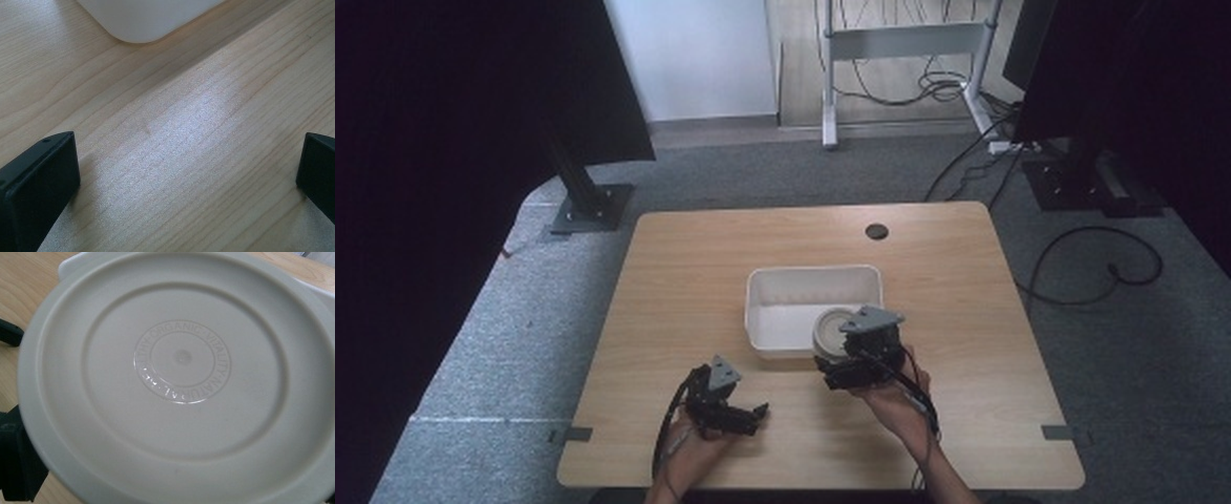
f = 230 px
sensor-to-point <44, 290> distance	0.298 metres
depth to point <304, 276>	0.377 metres
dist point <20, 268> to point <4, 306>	0.088 metres
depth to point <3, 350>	0.236 metres
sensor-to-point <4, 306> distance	0.273 metres
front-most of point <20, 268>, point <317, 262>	point <20, 268>
